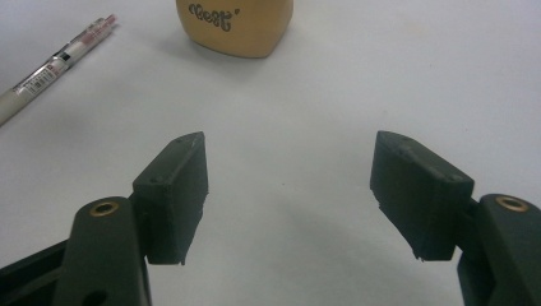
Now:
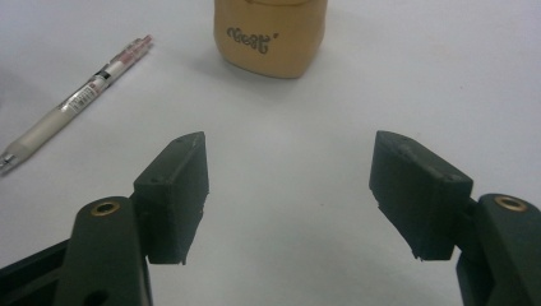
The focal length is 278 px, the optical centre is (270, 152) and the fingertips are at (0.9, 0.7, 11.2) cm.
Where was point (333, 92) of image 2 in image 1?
[301, 71]
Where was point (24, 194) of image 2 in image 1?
out of view
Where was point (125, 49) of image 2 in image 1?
[87, 28]
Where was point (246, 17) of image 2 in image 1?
out of view
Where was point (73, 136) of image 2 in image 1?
[30, 119]
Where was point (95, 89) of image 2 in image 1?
[53, 71]
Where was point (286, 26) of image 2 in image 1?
[247, 1]
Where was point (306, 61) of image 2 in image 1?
[274, 40]
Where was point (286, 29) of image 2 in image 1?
[247, 5]
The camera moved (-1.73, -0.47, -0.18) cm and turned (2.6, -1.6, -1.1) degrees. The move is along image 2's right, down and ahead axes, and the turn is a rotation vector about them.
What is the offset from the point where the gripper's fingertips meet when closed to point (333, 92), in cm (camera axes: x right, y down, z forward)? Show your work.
In image 1: (301, 71)
Lens distortion: small
Without the rotation = (301, 71) rotated by (-2.6, 1.6, 1.1) degrees = (310, 85)
Parallax in x = 310 - 333 = -23 px
Pixels from centre = 310 - 270 = 40 px
Depth = (focal length × move right - pixels from centre × move ahead) / parallax = (278 × (-1.73) - 40 × (-0.18)) / (-23) = (-480.94 - (-7.2)) / (-23) = -473.74 / (-23) = 20.6 cm
Right of the camera = (x - centre x) × depth / focal length = (333 - 270) × 20.6 / 278 = 4.7 cm
Down from the camera = (y - centre y) × depth / focal length = (92 - 152) × 20.6 / 278 = -4.4 cm
From the fingertips = (right, down, depth) - fingertips = (4.7, -4.4, 20.6) - (0.9, 0.7, 11.2) = (3.8, -5.1, 9.4) cm
Between the fingers? no
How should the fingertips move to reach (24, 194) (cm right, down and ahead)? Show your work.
In image 1: out of view, so can't triangulate
Depth by eye ≈ 16.2 cm
Right of the camera = (x - centre x) × depth / focal length = (24 - 270) × 16.2 / 278 = -14.3 cm
Down from the camera = (y - centre y) × depth / focal length = (194 - 152) × 16.2 / 278 = 2.4 cm
From the fingertips = (right, down, depth) - fingertips = (-14.3, 2.4, 16.2) - (0.9, 0.7, 11.2) = (-15.2, 1.7, 5.0) cm
Between the fingers? no
